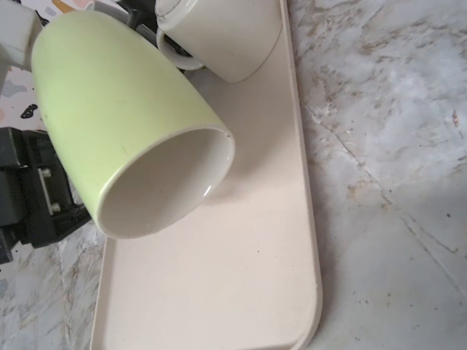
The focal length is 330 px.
Q1. If a box is put right beside the white mug located at <215, 4> on its right-hand side in the picture, is it horizontally closer to the green mug located at <143, 143> than the white mug located at <215, 4> is?
A1. no

Q2. If I tell someone to run a cable straight from the camera to one object, which needs more cable, the green mug located at <143, 143> or the white mug located at <215, 4>?
A2. the white mug

Q3. If a pointer landed on the green mug located at <143, 143> when it was meant for the white mug located at <215, 4>, which direction would correct it, left or right?
A3. right

Q4. If pixel size alone were used to judge real size, would that method underestimate or overestimate the green mug located at <143, 143> relative to the white mug located at <215, 4>?
A4. overestimate

